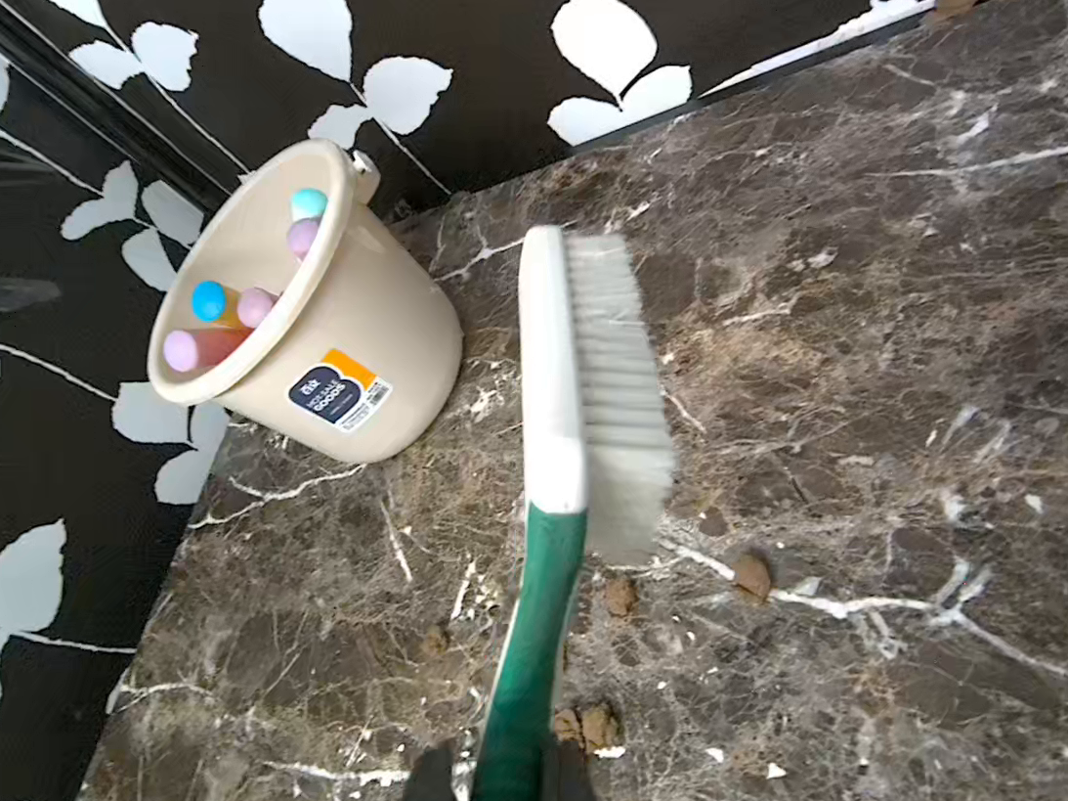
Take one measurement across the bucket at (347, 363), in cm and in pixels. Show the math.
Real span ~ 24.4 cm
Edges: (191, 250), (461, 346)
Span in pixels = sqrt((461 - 191)**2 + (346 - 250)**2) = 287 px
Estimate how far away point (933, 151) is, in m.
0.40
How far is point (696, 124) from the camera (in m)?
0.53
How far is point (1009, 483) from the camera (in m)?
0.30
